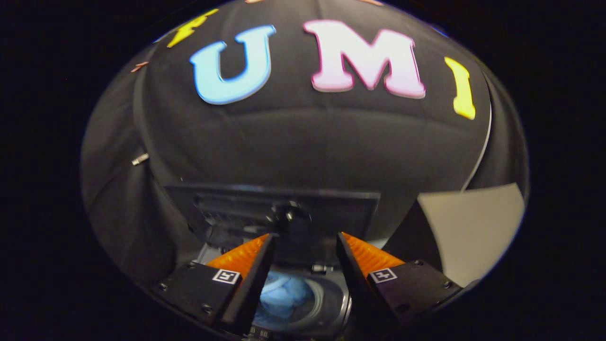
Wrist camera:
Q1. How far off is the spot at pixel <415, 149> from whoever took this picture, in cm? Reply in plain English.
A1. Relative to the camera, the spot at pixel <415, 149> sits at a depth of 40.7 cm.

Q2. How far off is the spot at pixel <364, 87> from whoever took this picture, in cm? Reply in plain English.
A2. Relative to the camera, the spot at pixel <364, 87> sits at a depth of 34.0 cm.

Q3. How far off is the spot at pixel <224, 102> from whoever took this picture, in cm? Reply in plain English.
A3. Relative to the camera, the spot at pixel <224, 102> sits at a depth of 40.1 cm.

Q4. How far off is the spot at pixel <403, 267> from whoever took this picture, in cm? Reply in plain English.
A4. Relative to the camera, the spot at pixel <403, 267> sits at a depth of 6.3 cm.

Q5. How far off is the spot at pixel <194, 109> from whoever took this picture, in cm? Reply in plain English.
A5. Relative to the camera, the spot at pixel <194, 109> sits at a depth of 41.4 cm.

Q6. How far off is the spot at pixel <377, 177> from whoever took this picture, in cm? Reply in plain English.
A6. Relative to the camera, the spot at pixel <377, 177> sits at a depth of 47.4 cm.

